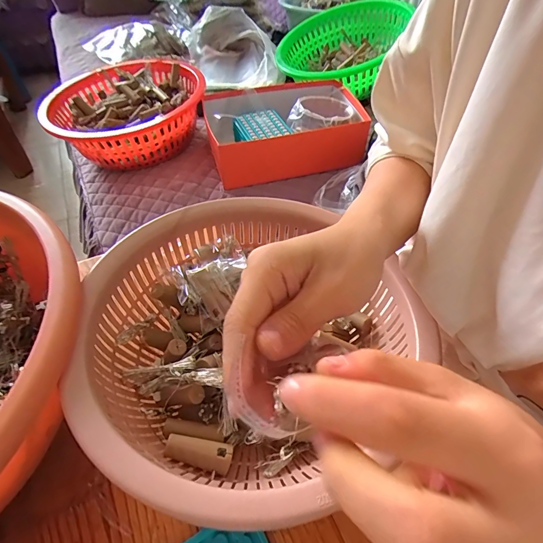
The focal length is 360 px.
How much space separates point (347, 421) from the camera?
0.340 feet

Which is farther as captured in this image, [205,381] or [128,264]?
[128,264]

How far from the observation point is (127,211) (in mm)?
678

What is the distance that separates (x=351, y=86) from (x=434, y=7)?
2.143 feet

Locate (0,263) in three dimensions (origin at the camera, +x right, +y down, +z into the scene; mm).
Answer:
(-268, -8, 356)

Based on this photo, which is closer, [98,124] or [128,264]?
[128,264]

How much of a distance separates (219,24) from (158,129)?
0.558m

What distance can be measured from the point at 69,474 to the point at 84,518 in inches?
1.53

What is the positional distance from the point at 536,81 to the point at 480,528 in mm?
198

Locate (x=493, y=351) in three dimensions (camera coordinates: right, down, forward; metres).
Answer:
(0.142, 0.052, 0.232)

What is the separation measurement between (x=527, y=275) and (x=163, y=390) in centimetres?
28.6

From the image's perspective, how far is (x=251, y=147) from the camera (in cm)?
65.2

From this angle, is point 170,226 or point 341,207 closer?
point 170,226

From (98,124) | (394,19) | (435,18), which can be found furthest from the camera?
(394,19)

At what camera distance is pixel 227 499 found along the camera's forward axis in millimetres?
203

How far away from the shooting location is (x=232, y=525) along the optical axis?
19.6 centimetres

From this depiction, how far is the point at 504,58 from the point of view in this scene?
0.183m

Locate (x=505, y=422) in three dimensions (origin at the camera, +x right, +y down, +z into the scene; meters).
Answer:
(0.067, 0.043, 0.103)

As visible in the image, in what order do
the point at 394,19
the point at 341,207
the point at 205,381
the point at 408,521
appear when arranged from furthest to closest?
the point at 394,19
the point at 341,207
the point at 205,381
the point at 408,521

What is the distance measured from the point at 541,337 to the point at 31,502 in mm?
398

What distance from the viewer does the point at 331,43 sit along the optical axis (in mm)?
1006

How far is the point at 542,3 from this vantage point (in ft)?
0.545

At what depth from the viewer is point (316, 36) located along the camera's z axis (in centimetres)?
100.1
